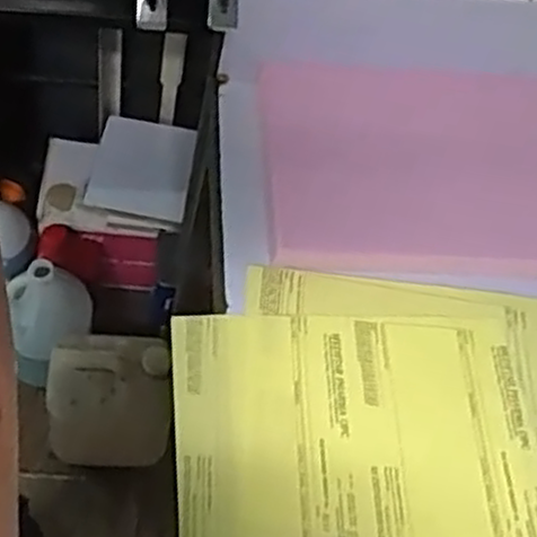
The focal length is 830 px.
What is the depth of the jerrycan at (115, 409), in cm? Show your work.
Edge pixels: (107, 335), (107, 468)
Actual span ≈ 20.4 cm
Span in pixels = 468 - 335 = 133 px
Depth = focal length * actual span / span in pixels = 830 * 20.4 / 133 = 127.3 cm
